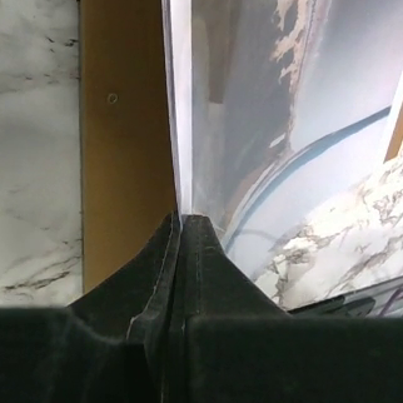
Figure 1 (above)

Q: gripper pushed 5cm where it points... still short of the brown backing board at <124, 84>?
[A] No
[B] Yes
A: B
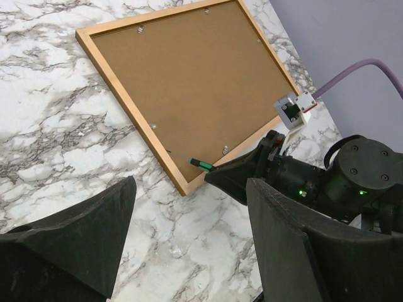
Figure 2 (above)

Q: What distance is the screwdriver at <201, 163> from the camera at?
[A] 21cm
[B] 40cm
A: B
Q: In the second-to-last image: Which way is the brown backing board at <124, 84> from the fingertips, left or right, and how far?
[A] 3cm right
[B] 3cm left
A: B
